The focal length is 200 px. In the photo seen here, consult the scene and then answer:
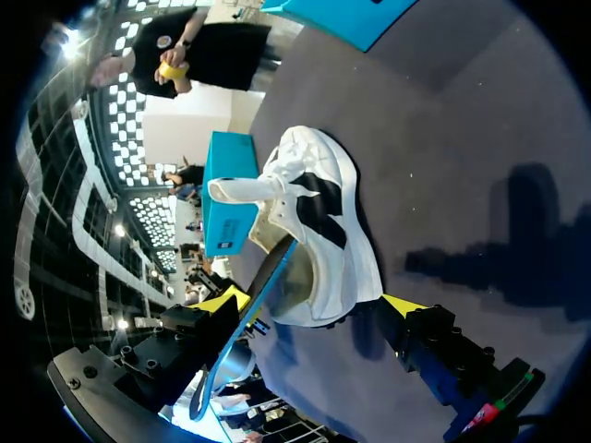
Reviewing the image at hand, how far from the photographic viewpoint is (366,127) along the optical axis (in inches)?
8.64

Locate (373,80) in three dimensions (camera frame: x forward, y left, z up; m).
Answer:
(0.196, -0.087, 0.196)

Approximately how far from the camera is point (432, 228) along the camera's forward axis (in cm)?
16.1

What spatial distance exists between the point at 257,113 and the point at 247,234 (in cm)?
41.9

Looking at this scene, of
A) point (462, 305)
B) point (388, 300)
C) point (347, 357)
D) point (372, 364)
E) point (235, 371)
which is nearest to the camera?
point (388, 300)

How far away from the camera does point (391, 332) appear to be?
8.6 cm

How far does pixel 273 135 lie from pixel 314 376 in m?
0.583

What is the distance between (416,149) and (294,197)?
0.468ft

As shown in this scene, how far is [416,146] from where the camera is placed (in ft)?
0.550

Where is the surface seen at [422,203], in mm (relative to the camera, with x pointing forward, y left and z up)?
(169, -114, 23)

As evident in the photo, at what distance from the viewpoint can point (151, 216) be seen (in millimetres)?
5548

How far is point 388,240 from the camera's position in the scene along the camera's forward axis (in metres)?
0.206

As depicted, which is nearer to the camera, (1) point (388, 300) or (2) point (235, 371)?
(1) point (388, 300)

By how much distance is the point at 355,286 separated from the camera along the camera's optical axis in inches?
7.92

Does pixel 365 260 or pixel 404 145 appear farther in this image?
pixel 365 260

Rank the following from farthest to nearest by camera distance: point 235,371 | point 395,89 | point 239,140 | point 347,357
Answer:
point 239,140, point 235,371, point 347,357, point 395,89

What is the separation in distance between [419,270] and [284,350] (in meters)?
0.446

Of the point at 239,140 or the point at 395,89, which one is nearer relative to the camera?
the point at 395,89

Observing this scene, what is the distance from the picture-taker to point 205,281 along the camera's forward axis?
241 mm

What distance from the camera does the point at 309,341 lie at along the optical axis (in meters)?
0.350

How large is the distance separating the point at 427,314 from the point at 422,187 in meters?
0.140

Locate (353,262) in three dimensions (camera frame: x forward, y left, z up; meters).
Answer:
(0.207, -0.049, -0.039)

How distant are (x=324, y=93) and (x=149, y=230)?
8225 mm
